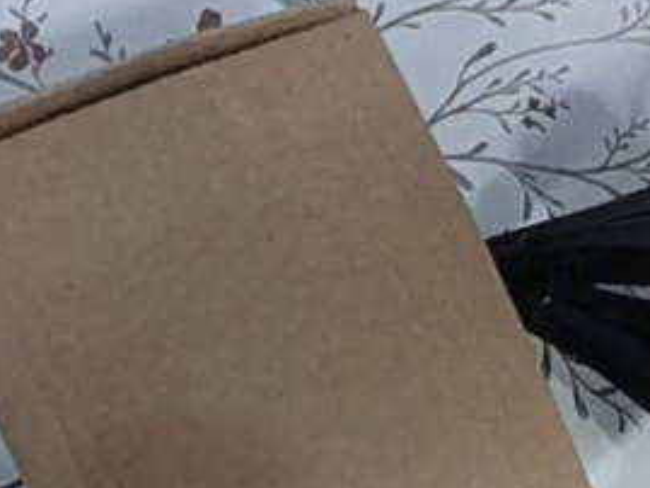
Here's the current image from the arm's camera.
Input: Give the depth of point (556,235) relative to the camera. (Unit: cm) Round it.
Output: 18 cm or so.
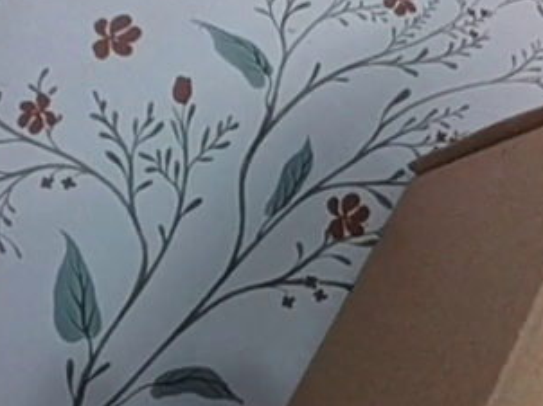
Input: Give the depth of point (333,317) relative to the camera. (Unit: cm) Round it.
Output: 19 cm or so.
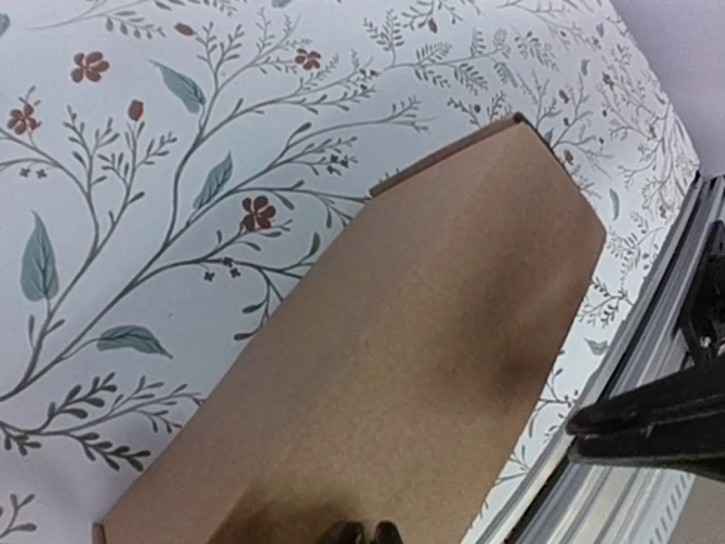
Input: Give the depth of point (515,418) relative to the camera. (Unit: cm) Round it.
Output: 12 cm or so.
